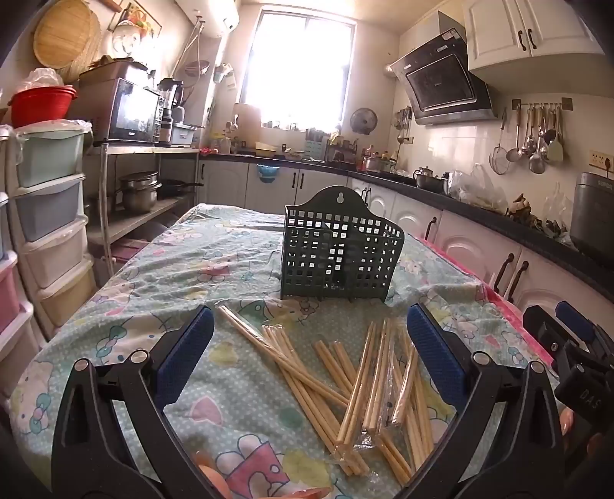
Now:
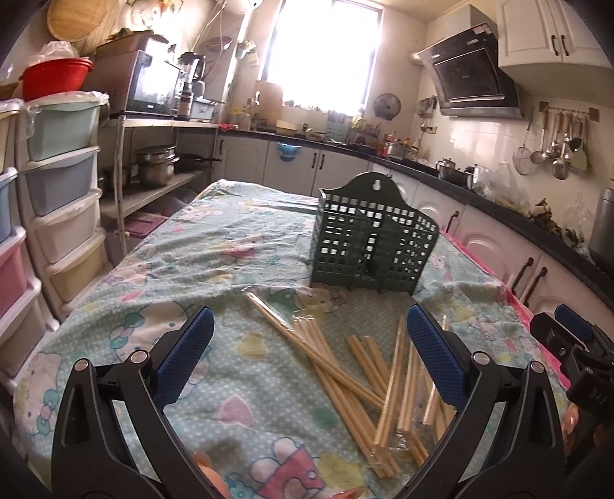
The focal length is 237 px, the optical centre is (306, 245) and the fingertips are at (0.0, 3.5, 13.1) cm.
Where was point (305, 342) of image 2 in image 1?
[273, 348]
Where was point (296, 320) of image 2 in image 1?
[265, 329]
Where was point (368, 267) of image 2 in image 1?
[338, 277]
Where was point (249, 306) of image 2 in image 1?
[222, 318]
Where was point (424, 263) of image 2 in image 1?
[393, 269]
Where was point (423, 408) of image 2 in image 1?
[393, 407]
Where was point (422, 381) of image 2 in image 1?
[391, 382]
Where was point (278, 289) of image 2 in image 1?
[249, 301]
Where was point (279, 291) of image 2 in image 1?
[249, 304]
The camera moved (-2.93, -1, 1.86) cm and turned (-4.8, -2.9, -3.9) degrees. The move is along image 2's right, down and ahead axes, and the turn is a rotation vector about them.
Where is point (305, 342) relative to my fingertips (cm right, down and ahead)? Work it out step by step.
Same point in image 1: (273, 348)
Lens distortion: too large to triangulate
Estimated depth ≈ 21.9 cm
Right of the camera ≈ -0.1 cm
Down from the camera ≈ 9.5 cm
Offset = (right, down, depth) − fingertips = (-0.1, 9.5, 21.9) − (0.0, 3.5, 13.1) = (-0.1, 6.0, 8.8) cm
Would the fingertips close on that exact spot? no
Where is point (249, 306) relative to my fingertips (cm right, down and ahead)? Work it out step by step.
Same point in image 1: (222, 318)
Lens distortion: too large to triangulate
Estimated depth ≈ 26.1 cm
Right of the camera ≈ -6.6 cm
Down from the camera ≈ 7.0 cm
Offset = (right, down, depth) − fingertips = (-6.6, 7.0, 26.1) − (0.0, 3.5, 13.1) = (-6.6, 3.5, 13.0) cm
Would the fingertips close on that exact spot? no
